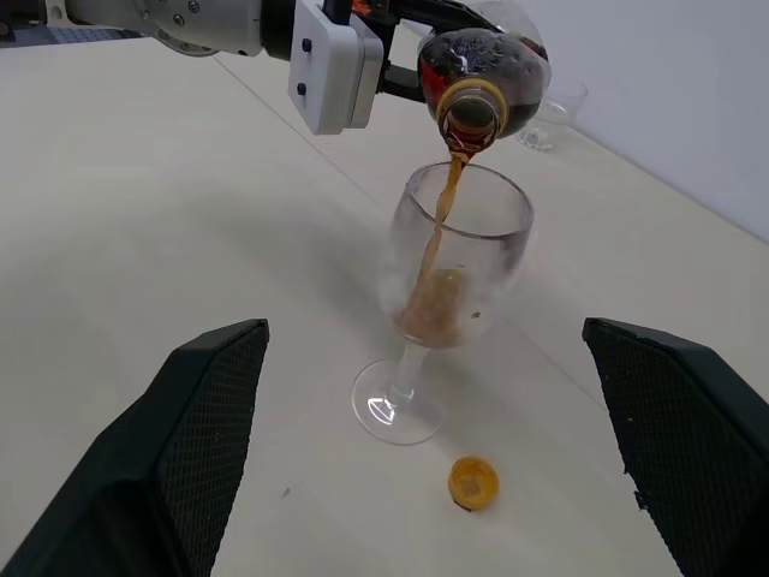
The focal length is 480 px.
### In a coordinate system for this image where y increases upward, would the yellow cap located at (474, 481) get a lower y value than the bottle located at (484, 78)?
yes

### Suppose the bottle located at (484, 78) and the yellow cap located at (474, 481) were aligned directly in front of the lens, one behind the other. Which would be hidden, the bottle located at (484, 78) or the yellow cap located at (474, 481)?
the yellow cap

